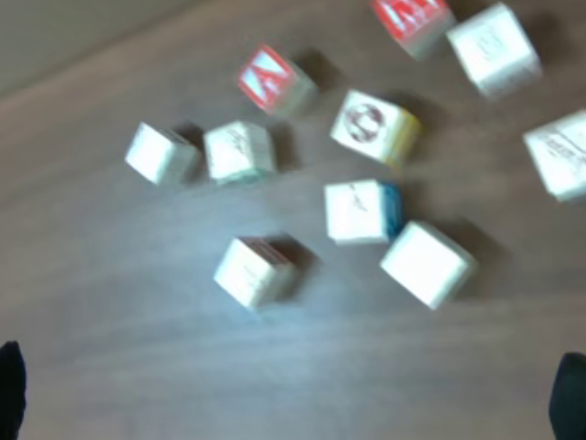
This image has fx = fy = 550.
Q: To bring the whitish cube near column 426, row 263 within the gripper's grasp, should the gripper travel toward the camera image's left side?
A: No.
Q: Suppose the picture is rotated 180 degrees. Which side of the gripper would the red-faced cube near column 416, row 16 then be on, right or left?
A: Left.
